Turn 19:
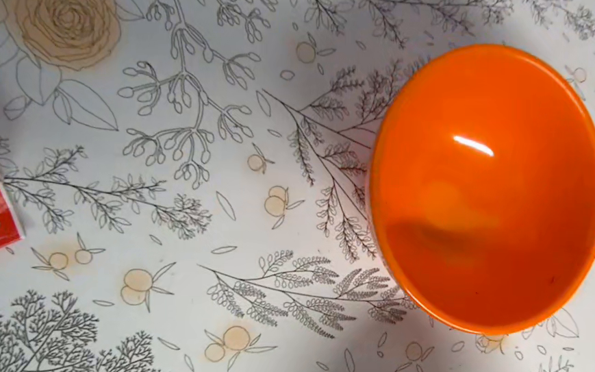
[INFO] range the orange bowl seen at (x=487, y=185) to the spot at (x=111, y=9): 0.183 m
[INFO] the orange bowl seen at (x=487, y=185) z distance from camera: 0.224 m
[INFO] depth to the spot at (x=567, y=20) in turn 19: 0.259 m
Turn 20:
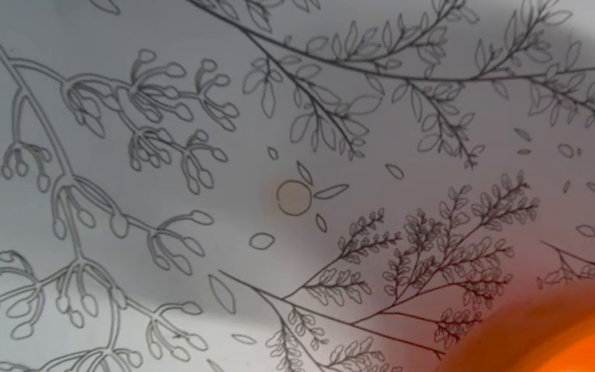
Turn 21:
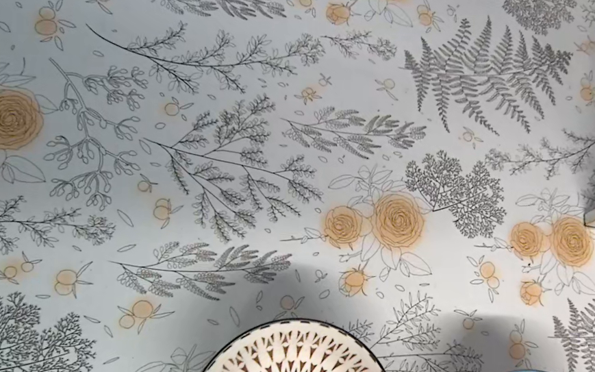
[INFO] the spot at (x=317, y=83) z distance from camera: 0.369 m
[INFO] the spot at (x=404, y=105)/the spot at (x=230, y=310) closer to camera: the spot at (x=230, y=310)
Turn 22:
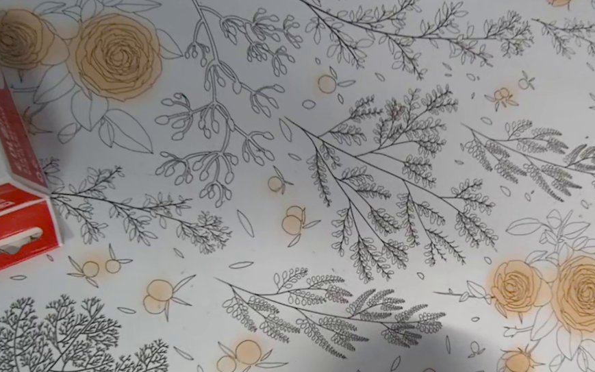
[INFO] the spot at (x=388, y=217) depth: 0.232 m
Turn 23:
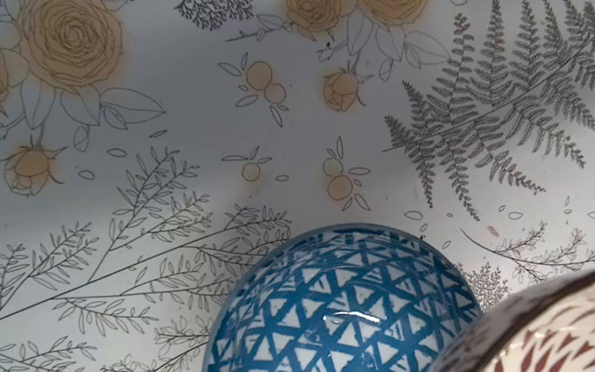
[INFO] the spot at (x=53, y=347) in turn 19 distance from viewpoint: 0.206 m
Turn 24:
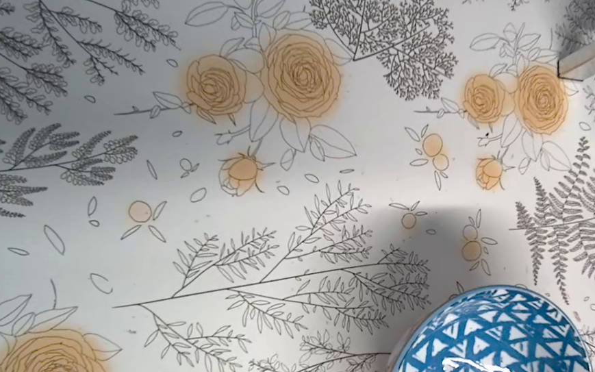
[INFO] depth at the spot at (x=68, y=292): 0.219 m
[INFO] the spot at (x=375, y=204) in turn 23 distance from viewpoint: 0.236 m
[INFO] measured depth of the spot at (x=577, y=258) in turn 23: 0.242 m
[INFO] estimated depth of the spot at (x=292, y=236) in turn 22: 0.229 m
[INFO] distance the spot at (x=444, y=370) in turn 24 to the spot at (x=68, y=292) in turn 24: 0.185 m
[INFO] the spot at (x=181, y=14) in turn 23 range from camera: 0.235 m
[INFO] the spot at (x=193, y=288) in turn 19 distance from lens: 0.216 m
